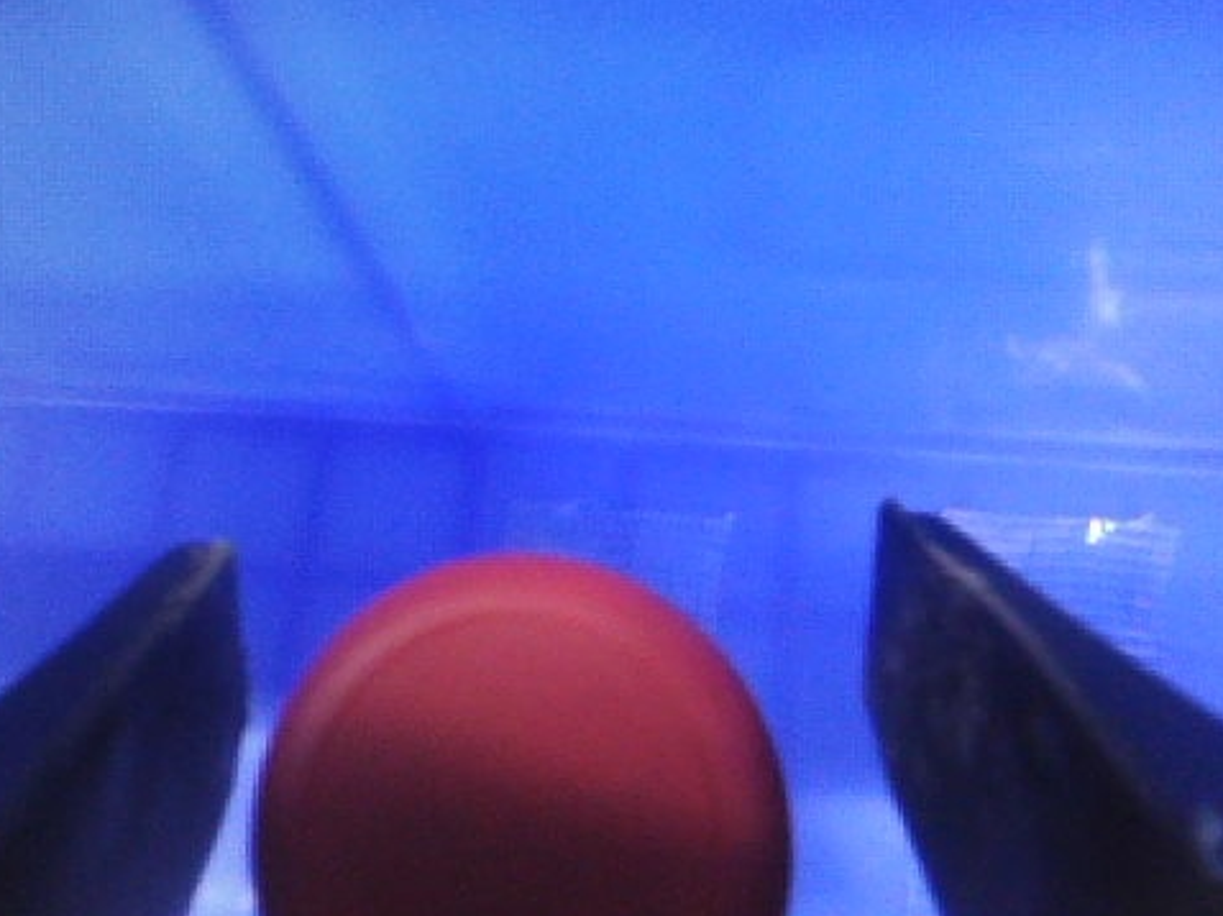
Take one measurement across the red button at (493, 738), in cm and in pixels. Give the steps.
Real span ≈ 3.6 cm
Edges: (275, 738), (768, 738)
Span in pixels = 768 - 275 = 493 px
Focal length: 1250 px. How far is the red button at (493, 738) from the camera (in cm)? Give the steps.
Distance from the camera = focal length · real span / span in pixels = 1250 · 3.6 / 493 = 9.1 cm
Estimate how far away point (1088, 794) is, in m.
0.076
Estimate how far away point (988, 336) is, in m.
0.123
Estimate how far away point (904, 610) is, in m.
0.108
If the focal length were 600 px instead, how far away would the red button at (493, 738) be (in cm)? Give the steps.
Distance from the camera = focal length · real span / span in pixels = 600 · 3.6 / 493 = 4.4 cm
